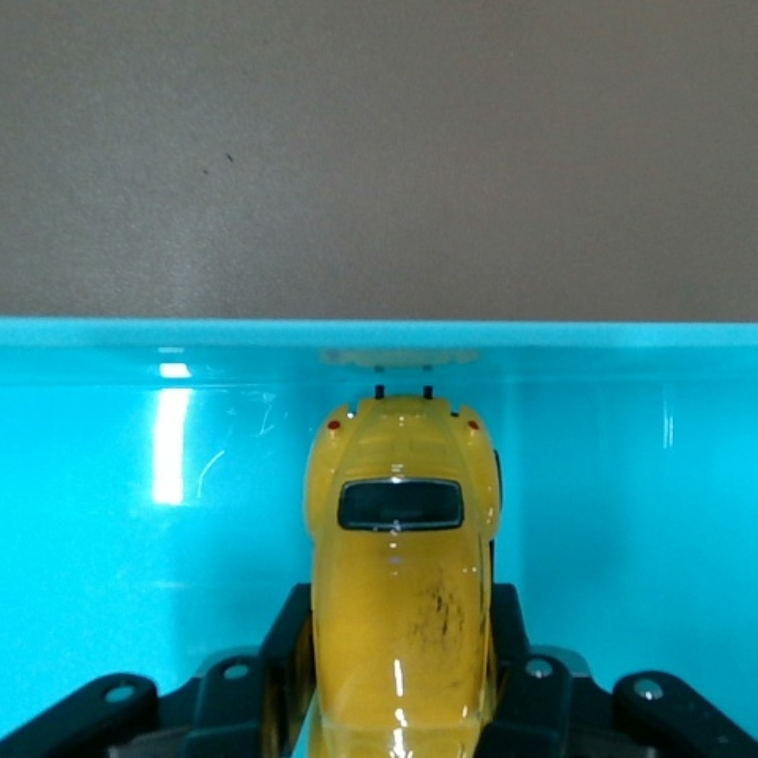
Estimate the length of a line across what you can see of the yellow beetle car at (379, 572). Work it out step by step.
Physical size ≈ 3.7 cm
Opposite edges: (313, 572), (490, 572)
Apparent size = 490 − 313 = 177 px
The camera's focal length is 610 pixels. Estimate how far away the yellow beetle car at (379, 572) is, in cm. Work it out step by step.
Depth = focal length × physical size ÷ apparent size = 610 × 3.7 ÷ 177 = 12.8 cm
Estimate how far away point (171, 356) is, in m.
0.109
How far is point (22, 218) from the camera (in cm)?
16.8
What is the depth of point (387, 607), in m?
0.121
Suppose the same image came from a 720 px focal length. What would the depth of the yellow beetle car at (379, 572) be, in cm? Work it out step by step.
Depth = focal length × physical size ÷ apparent size = 720 × 3.7 ÷ 177 = 15.1 cm
